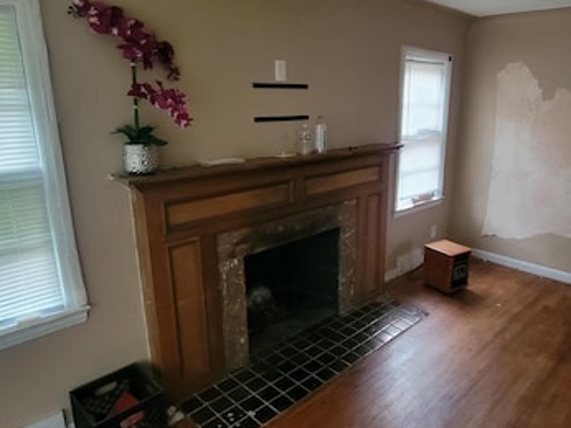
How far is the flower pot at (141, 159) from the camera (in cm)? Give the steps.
Edge pixels: (123, 159), (159, 159)
True size ~ 15.8 cm
Size in the image = 159 - 123 = 36 px
Focal length ~ 420 px
Depth = focal length * true size / size in the image = 420 * 15.8 / 36 = 184.3 cm
